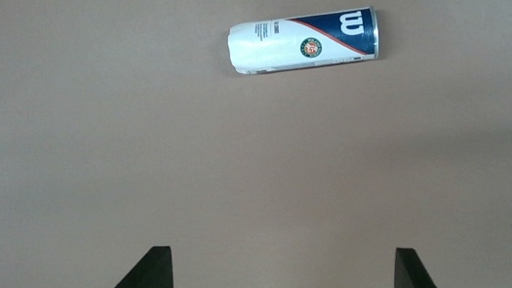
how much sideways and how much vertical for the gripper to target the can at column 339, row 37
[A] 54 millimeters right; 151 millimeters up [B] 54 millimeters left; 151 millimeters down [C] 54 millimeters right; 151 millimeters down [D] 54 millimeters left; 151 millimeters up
[A] 54 millimeters right; 151 millimeters up

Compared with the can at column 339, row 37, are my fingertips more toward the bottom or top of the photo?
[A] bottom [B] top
[A] bottom

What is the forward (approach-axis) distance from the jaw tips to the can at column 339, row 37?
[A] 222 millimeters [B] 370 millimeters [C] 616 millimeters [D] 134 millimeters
[B] 370 millimeters

